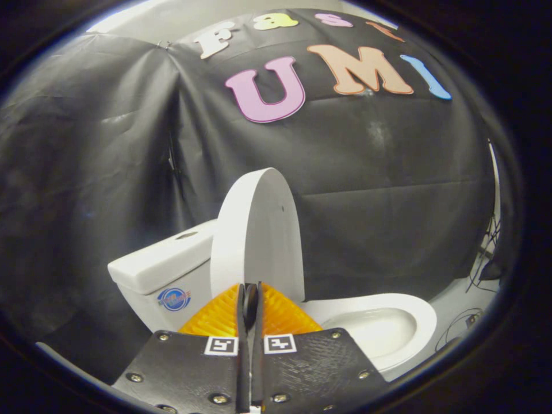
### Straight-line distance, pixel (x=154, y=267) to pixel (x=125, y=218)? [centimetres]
35.6 centimetres

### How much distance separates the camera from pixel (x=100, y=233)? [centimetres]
34.5 centimetres

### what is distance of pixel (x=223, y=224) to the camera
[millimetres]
145 millimetres

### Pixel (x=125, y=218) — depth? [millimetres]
413 millimetres

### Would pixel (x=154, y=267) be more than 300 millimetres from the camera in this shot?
no

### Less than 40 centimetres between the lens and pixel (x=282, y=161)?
no

